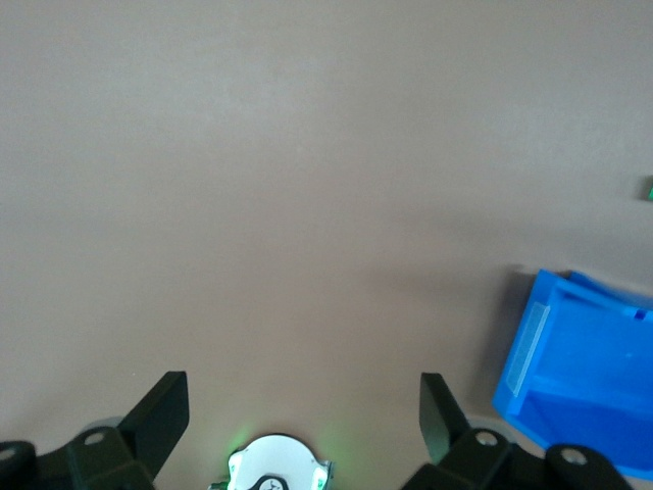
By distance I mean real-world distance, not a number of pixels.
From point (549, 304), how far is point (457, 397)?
0.23 metres

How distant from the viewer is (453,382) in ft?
2.25

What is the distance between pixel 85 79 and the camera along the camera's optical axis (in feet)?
1.98

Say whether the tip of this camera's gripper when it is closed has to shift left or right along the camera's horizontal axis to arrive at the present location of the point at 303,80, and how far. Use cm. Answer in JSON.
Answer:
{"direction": "left", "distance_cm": 2.8}

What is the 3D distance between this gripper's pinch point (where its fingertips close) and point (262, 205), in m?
0.50

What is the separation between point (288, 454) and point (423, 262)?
0.43m

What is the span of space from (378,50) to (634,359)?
2.117 feet

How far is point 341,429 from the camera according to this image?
2.377 feet

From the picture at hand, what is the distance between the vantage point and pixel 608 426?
63.3cm

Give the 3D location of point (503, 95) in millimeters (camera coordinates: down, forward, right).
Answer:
(-223, 569, 252)

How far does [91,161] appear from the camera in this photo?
2.080 ft

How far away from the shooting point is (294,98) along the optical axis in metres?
0.59

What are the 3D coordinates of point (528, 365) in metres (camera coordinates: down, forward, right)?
(0.178, 0.598, 0.302)

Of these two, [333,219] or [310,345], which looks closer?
[333,219]

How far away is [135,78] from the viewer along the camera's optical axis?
23.55 inches

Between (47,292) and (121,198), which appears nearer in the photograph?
(121,198)

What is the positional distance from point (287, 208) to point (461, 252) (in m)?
0.29

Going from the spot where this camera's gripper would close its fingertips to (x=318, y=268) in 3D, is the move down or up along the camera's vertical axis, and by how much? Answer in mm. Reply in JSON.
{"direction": "up", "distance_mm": 30}

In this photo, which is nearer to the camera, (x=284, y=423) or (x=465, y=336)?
(x=465, y=336)

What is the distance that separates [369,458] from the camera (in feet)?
2.42

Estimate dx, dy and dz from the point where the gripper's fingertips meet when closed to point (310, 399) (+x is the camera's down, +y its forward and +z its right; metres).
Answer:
(0.209, 0.549, -0.024)

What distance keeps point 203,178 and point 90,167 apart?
18.9cm

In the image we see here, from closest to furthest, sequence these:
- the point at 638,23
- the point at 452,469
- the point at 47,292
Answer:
the point at 452,469 < the point at 638,23 < the point at 47,292

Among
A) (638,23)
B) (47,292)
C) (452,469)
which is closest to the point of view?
(452,469)

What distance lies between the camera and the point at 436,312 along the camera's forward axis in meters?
0.66

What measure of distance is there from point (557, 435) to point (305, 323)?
0.42 m

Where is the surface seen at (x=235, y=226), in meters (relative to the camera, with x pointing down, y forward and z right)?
(-0.038, 0.644, -0.154)
